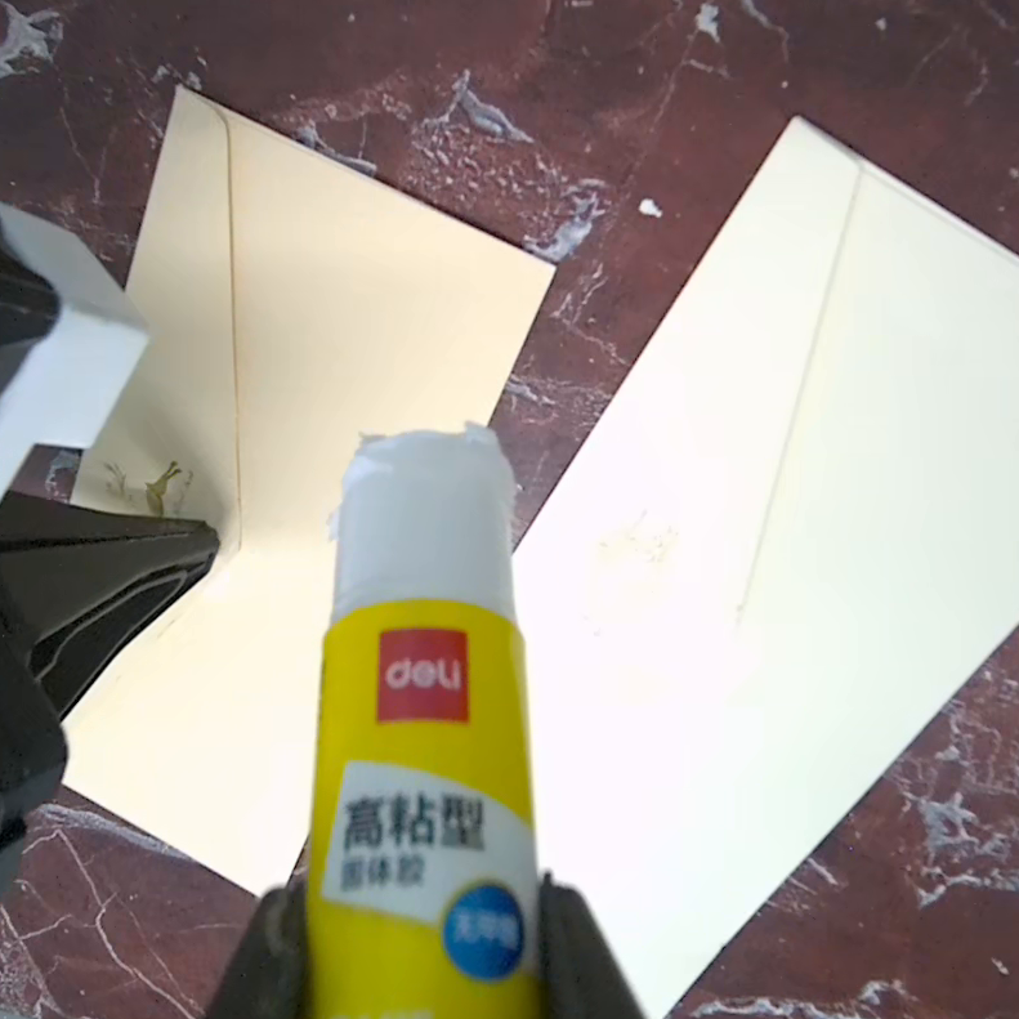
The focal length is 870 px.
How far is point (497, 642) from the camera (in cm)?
9.9
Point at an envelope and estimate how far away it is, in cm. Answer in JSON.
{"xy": [336, 311], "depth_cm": 23.9}
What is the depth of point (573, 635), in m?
0.244
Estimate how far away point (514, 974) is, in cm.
8.0
